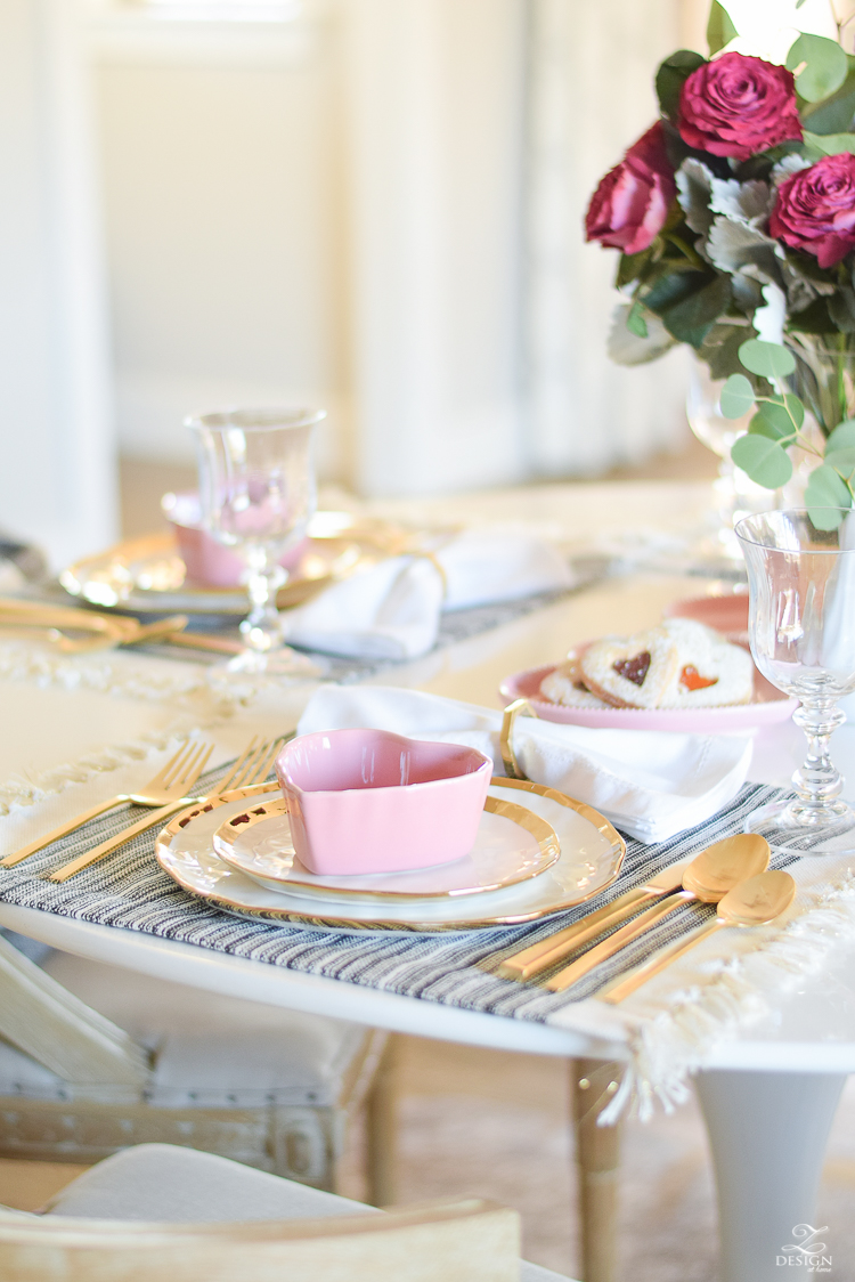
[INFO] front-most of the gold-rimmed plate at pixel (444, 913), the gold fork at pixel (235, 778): the gold-rimmed plate
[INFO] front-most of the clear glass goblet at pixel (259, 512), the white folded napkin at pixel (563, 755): the white folded napkin
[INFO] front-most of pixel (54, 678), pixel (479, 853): pixel (479, 853)
